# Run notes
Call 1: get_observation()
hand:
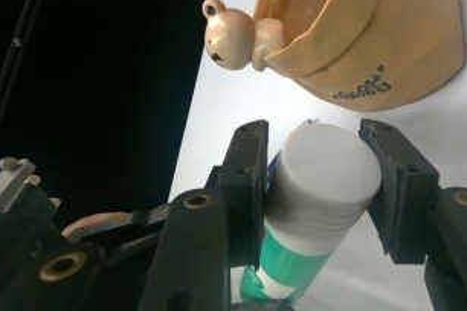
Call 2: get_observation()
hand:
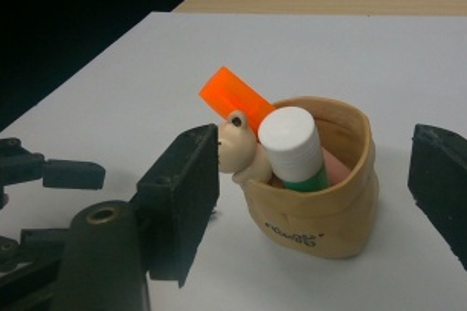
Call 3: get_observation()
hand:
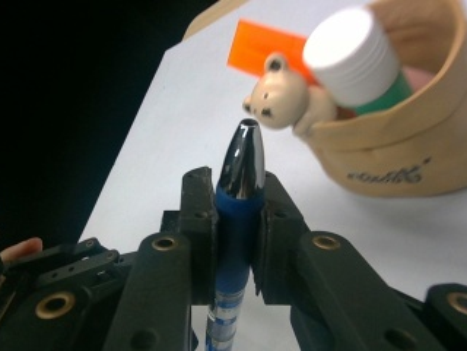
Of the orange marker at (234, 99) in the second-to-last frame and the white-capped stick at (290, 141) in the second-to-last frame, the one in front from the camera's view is the white-capped stick.
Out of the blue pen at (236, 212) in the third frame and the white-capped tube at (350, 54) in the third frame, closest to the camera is the blue pen.
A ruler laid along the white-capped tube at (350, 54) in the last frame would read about 0.035 metres.
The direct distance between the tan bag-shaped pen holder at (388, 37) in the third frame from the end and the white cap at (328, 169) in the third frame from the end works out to 0.071 metres.
